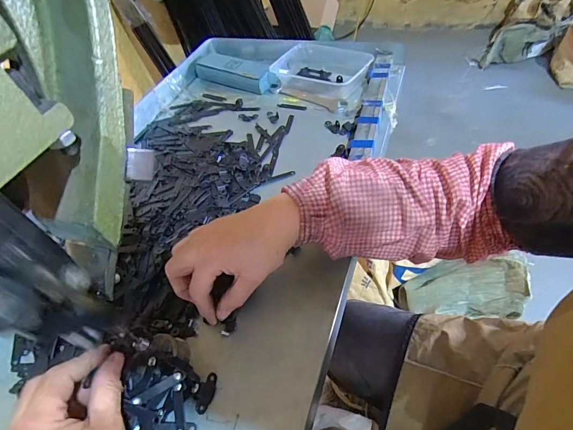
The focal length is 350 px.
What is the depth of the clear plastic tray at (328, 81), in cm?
61.6
